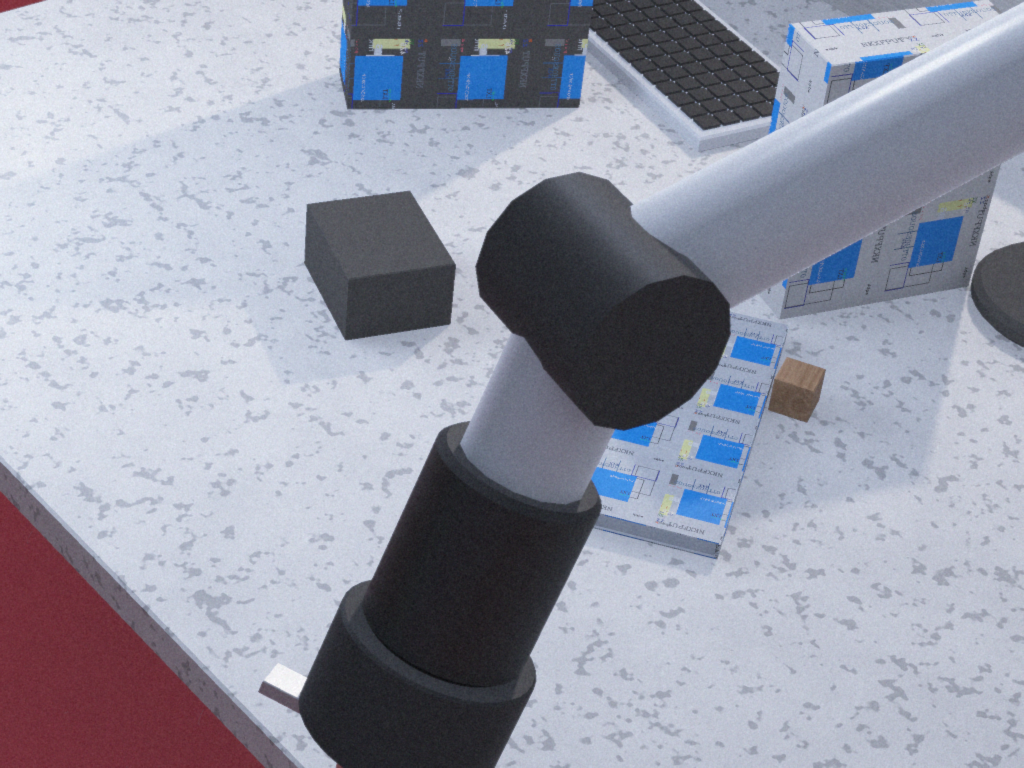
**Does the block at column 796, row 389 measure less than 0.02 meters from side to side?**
no

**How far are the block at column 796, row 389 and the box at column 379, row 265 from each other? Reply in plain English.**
Just about 0.29 meters.

